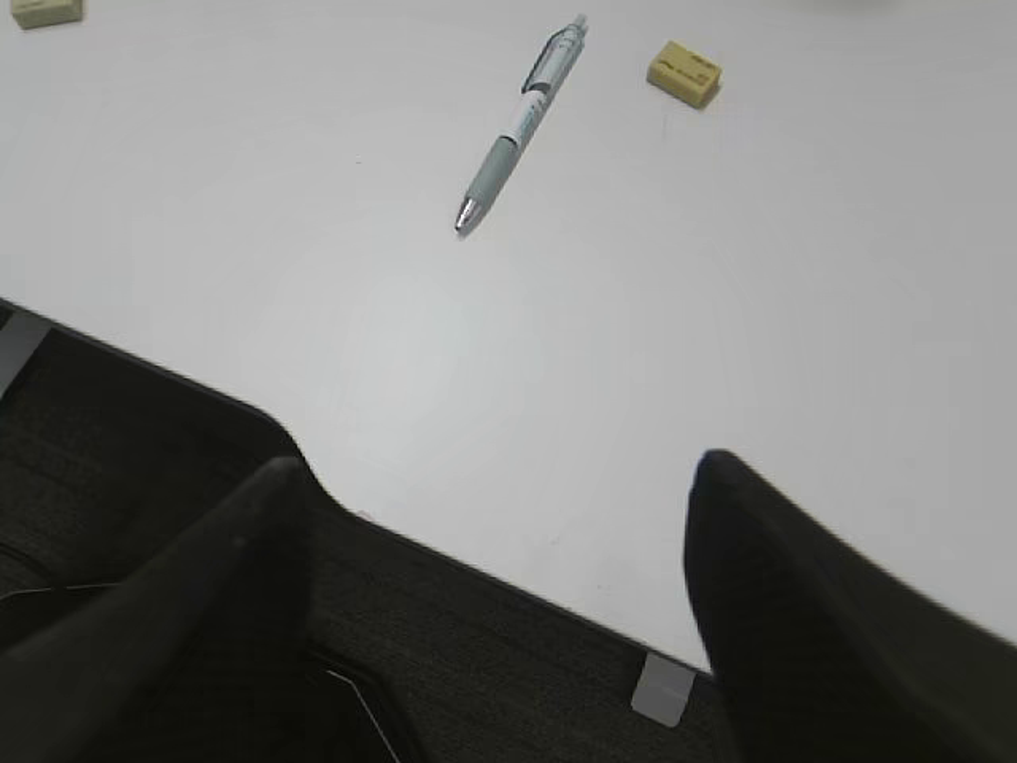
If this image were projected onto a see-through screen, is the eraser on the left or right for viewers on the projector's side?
right

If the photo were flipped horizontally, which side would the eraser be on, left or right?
left

